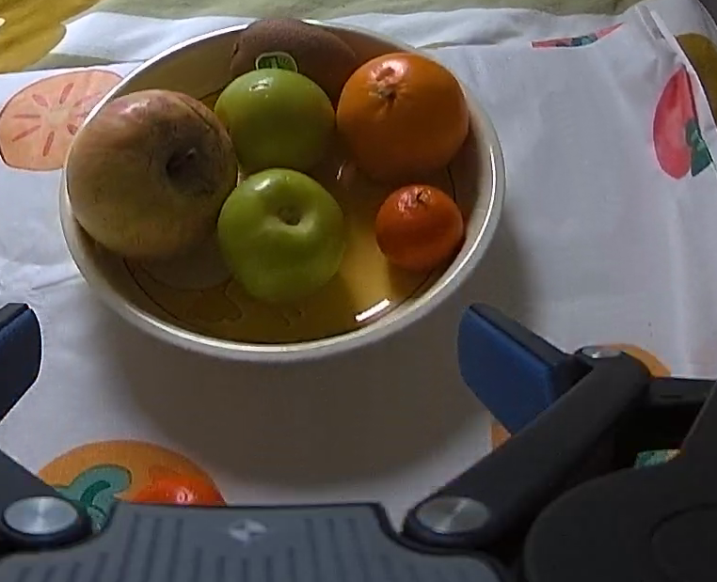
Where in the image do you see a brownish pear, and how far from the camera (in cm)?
[153,176], 26.2 cm

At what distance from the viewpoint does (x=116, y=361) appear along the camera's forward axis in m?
0.29

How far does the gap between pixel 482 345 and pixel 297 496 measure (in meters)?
0.16

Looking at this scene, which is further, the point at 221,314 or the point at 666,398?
the point at 221,314

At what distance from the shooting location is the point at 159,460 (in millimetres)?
268

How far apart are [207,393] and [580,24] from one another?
586mm

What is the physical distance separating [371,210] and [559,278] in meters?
0.09

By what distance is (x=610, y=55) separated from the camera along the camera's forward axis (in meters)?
0.39

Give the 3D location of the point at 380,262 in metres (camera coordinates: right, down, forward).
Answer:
(0.010, -0.012, 0.312)

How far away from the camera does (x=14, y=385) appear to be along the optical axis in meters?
0.11

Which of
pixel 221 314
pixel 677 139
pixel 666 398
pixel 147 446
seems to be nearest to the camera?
pixel 666 398

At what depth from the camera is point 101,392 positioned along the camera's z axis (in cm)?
28.1

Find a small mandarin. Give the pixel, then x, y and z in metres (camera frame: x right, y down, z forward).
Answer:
[419, 226], at (0.025, -0.026, 0.289)

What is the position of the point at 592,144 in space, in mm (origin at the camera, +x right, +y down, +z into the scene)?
(127, -73, 358)

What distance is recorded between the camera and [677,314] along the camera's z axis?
302 mm

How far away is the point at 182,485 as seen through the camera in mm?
236

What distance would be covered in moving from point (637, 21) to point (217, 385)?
312 millimetres

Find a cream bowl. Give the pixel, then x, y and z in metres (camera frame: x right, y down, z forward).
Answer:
(492, 171), at (0.060, -0.051, 0.304)

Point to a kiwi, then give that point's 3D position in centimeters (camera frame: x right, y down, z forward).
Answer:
[293,48], at (-3.1, -11.8, 32.8)

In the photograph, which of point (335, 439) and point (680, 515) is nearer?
point (680, 515)

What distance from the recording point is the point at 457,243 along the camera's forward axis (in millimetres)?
294
